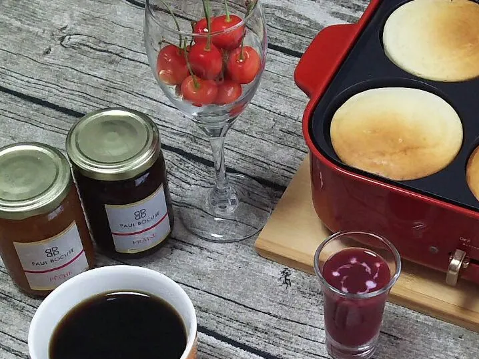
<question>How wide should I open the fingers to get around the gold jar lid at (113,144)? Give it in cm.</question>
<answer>5.6</answer>
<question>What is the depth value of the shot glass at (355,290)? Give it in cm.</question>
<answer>71.0</answer>
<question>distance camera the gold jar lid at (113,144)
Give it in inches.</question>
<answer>27.7</answer>
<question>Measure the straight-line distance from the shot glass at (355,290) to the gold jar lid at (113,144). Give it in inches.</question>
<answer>6.7</answer>
